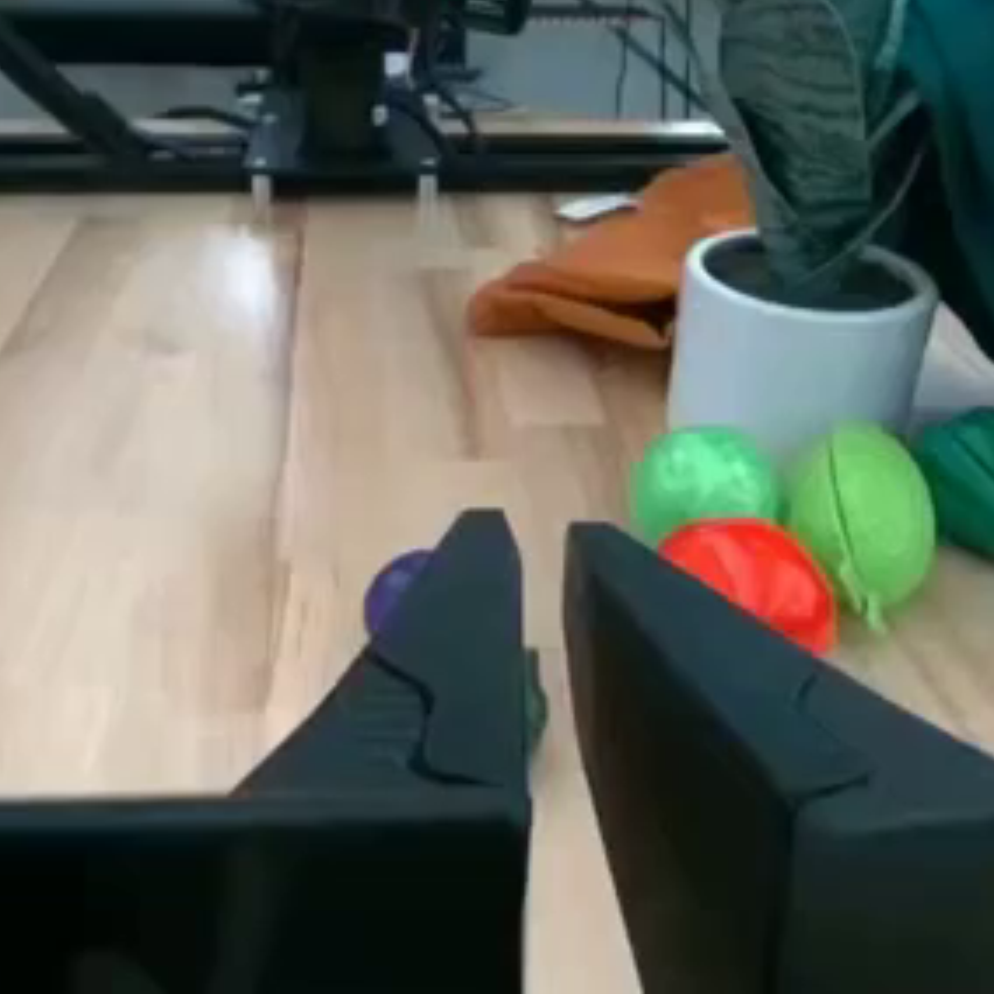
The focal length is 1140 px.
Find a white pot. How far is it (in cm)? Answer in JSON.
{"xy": [789, 369], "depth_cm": 41.9}
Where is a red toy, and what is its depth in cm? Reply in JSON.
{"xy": [736, 554], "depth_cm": 32.1}
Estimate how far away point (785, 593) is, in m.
0.31
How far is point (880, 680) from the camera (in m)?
0.35
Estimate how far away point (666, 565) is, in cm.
9.4
